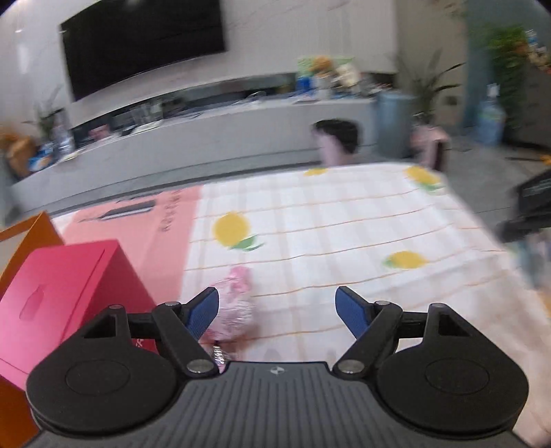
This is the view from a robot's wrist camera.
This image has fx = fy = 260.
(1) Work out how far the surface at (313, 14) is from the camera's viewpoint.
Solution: ~49.7 in
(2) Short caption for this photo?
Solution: Gripper above a covered table
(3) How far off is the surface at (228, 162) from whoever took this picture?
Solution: ~61.9 in
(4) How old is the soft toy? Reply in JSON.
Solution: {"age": null, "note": "can't tell from the photo"}
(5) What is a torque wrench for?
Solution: It tightens a bolt or nut to a set torque.
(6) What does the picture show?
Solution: Black gripper fingers reach over a table with a yellow-patterned white cloth, a small pinkish plush toy and a red box-like object, with a blurry counter and a dark screen behind.
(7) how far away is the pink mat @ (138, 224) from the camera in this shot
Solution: ~14.9 in
